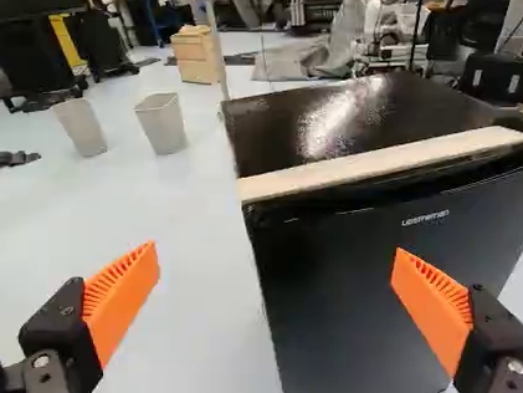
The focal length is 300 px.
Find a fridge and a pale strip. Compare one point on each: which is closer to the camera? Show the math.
Fridge: at (348, 305), depth ≈ 47.3 cm
Pale strip: at (391, 163), depth ≈ 39.8 cm
Compare the depths: 39.8 < 47.3
Closer to the camera: pale strip
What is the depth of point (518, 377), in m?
0.098
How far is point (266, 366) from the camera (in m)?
0.921
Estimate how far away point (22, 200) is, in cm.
186.1
